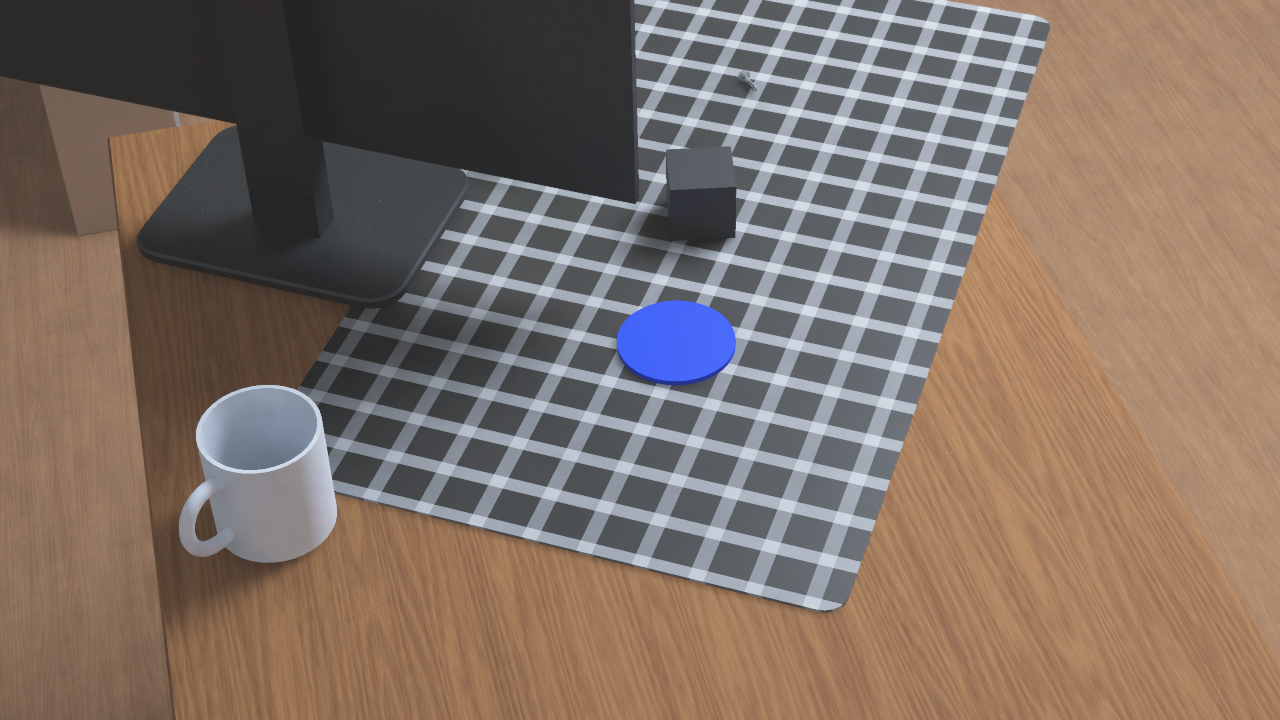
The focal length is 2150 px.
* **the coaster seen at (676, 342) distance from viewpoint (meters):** 1.55
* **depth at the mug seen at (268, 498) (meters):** 1.36
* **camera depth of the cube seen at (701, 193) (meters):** 1.60
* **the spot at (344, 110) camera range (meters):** 1.57
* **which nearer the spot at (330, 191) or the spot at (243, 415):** spot at (243, 415)
